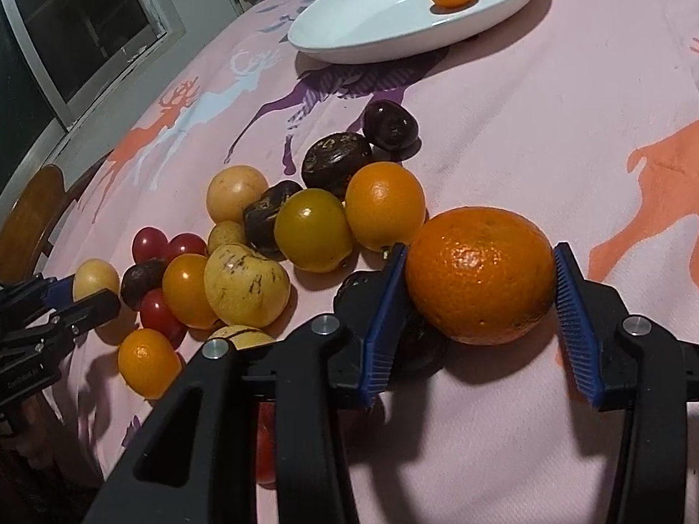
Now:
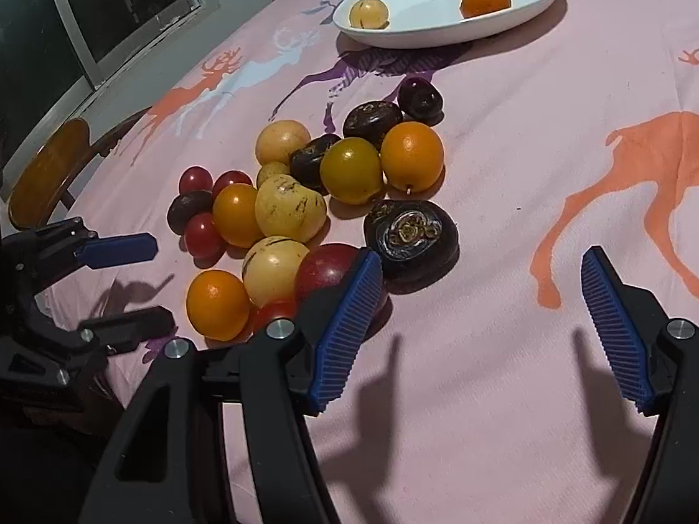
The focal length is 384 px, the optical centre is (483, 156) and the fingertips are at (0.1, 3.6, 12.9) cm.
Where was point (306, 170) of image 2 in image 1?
[261, 232]
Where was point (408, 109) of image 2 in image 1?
[376, 140]
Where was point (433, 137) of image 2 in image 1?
[408, 181]
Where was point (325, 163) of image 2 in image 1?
[279, 226]
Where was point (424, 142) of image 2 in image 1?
[397, 191]
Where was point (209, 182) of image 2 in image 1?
[163, 246]
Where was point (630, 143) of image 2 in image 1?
[658, 167]
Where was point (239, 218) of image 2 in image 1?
[190, 298]
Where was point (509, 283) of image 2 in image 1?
[531, 378]
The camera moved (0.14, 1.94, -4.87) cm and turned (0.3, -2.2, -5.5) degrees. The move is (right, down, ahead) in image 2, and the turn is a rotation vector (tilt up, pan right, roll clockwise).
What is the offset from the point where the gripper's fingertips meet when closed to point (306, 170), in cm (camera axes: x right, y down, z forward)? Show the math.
Same point in image 1: (261, 232)
Lens distortion: too large to triangulate
Depth ~ 21.9 cm
Right of the camera ~ -10.9 cm
Down from the camera ~ 0.9 cm
From the fingertips = (right, down, depth) - fingertips = (-10.9, 0.9, 21.9) - (0.1, 3.6, 12.9) = (-11.0, -2.7, 9.0) cm
If I closed now, would that point be between the fingertips? no
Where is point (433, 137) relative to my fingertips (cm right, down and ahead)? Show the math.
Same point in image 1: (408, 181)
Lens distortion: small
Corrected for the turn = (408, 181) rotated by (-0.3, 2.2, 5.5) degrees = (421, 176)
Parallax in y = 176 - 137 = 39 px
Pixels from centre = 176 - 156 = 20 px
Depth = (focal length * move down - pixels from centre * move ahead) / parallax = (384 * 1.94 - 20 * (-4.87)) / 39 = (744.96 - (-97.4)) / 39 = 842.36 / 39 = 21.6 cm
Right of the camera = (x - centre x) * depth / focal length = (433 - 483) * 21.6 / 384 = -2.8 cm
Down from the camera = (y - centre y) * depth / focal length = (137 - 156) * 21.6 / 384 = -1.1 cm
From the fingertips = (right, down, depth) - fingertips = (-2.8, -1.1, 21.6) - (0.1, 3.6, 12.9) = (-2.9, -4.7, 8.7) cm
If I closed now, would that point be between the fingertips? no
